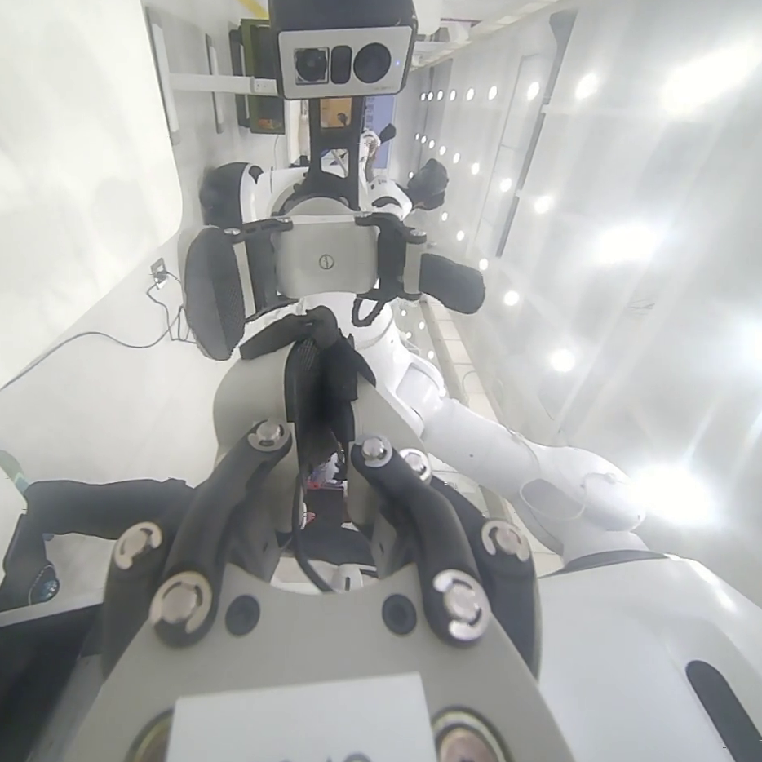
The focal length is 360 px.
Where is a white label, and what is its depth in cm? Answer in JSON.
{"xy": [363, 733], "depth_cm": 4.5}
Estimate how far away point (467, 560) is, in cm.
6.8
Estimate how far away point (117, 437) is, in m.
1.45
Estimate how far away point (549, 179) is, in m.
5.07
